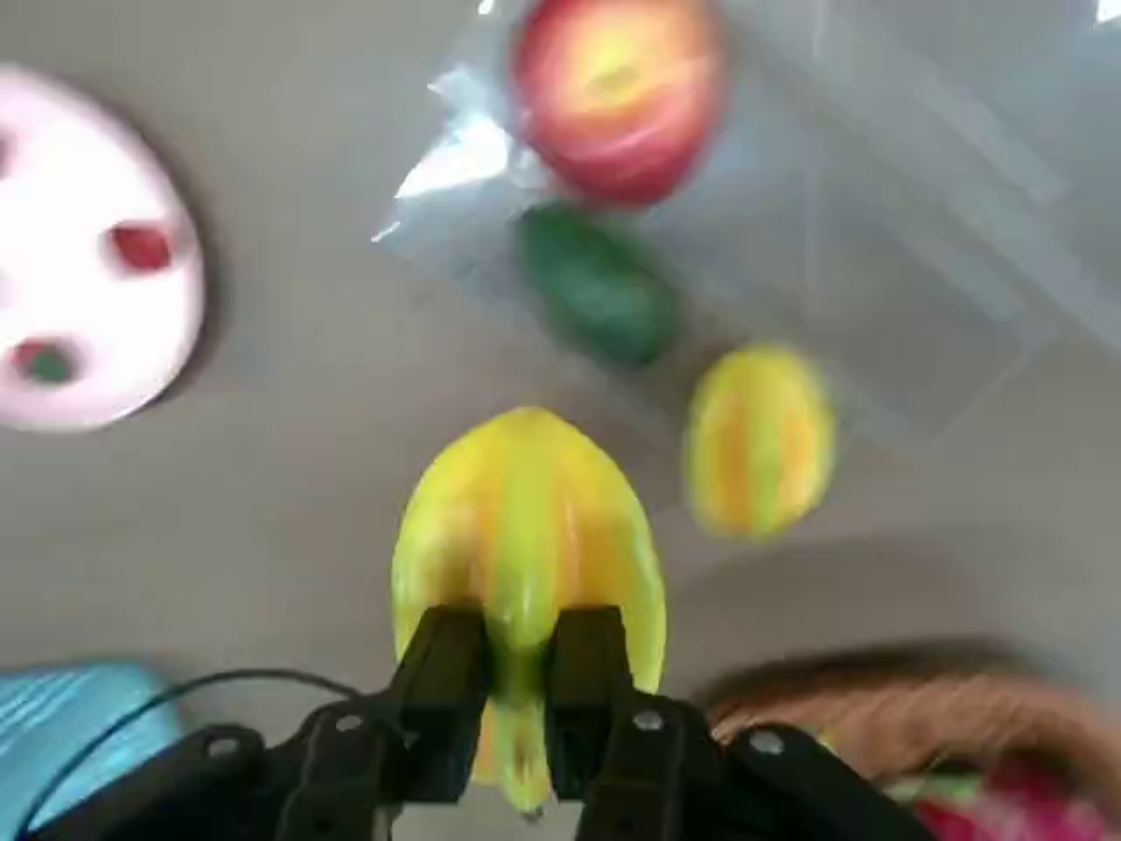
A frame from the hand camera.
Tip to tip, the green avocado measures about 94mm.
The green avocado is approximately 54mm in width.
The z-distance from the camera to the green avocado is 317mm.
Measured from the camera, the red apple at (617, 77) is 218mm away.
The actual distance between the green avocado at (601, 288) and the red apple at (617, 77) is close to 110mm.
